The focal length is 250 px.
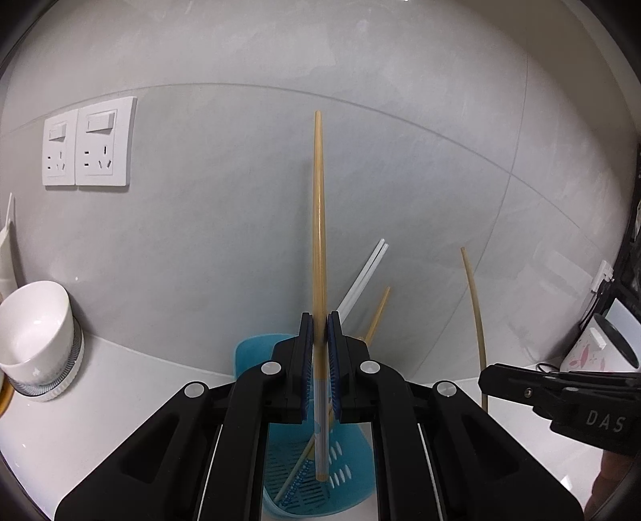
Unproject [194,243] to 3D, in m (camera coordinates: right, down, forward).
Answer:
(-0.115, -0.019, 0.208)

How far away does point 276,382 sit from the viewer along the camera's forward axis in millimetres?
74

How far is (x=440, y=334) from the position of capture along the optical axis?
0.29 m

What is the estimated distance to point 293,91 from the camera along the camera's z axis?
6.20 inches

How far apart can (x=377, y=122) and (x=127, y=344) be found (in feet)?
1.35

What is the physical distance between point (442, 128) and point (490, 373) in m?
0.20

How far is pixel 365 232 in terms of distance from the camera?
0.22 metres

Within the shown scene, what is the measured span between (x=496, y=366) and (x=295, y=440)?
214mm

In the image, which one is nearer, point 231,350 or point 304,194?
point 304,194

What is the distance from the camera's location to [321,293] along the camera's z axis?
130 millimetres

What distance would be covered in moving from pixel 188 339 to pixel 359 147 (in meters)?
0.28

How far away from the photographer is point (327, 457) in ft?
0.38

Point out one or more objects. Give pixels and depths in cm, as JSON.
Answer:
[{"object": "perforated turquoise plastic utensil holder", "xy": [352, 461], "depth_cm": 14.9}, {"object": "grey tiled wall", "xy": [240, 200], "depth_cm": 19.5}, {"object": "long tapered bamboo chopstick", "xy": [319, 225], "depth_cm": 13.6}, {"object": "short bamboo chopstick", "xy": [378, 313], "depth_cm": 25.5}]

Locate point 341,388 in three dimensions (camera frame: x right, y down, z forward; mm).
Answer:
(7, 39, 70)

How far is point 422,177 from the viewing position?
197mm

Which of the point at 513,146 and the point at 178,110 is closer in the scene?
the point at 178,110

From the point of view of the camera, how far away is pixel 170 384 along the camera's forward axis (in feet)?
0.83
